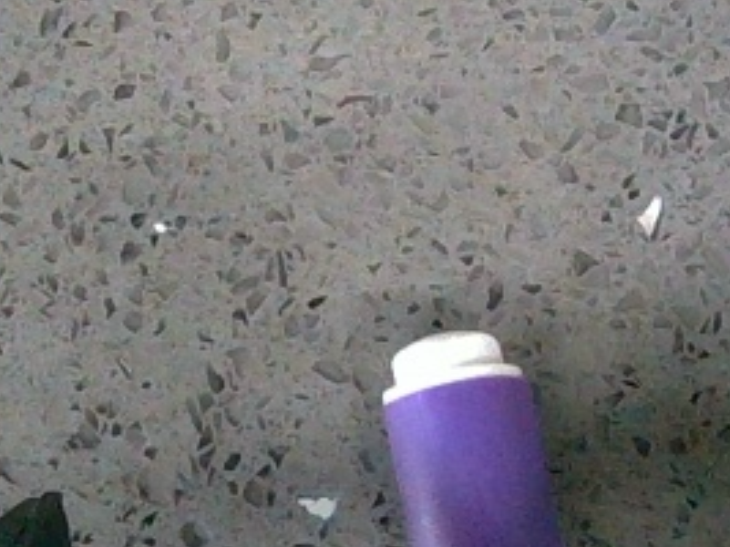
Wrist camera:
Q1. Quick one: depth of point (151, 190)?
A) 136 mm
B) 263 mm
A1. A)

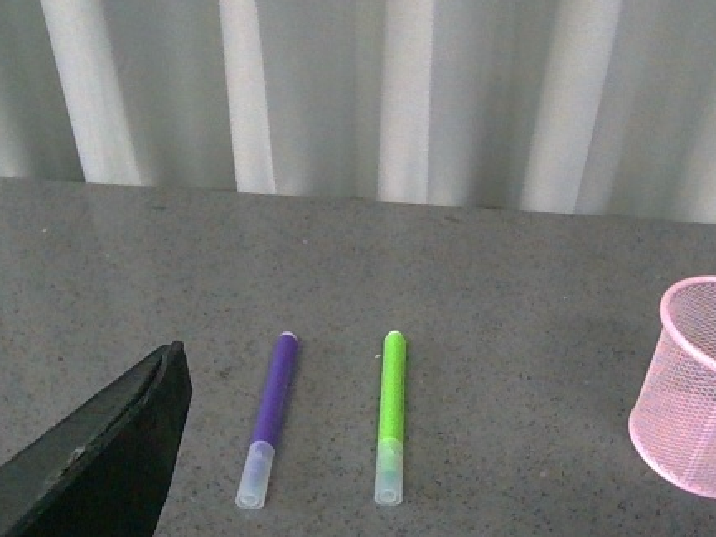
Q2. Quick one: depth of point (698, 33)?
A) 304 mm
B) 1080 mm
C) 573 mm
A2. C)

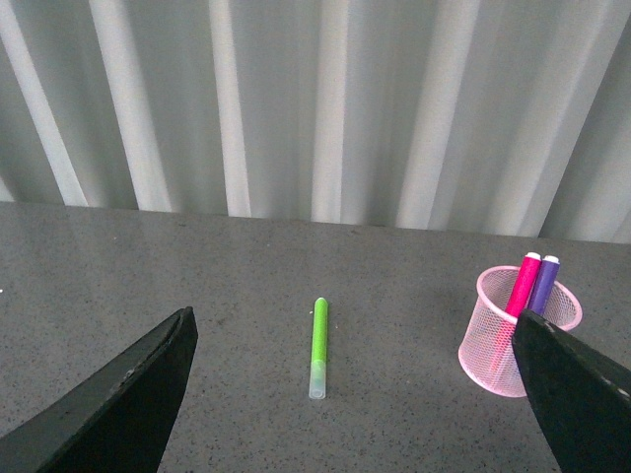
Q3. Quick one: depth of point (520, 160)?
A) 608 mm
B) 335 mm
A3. A)

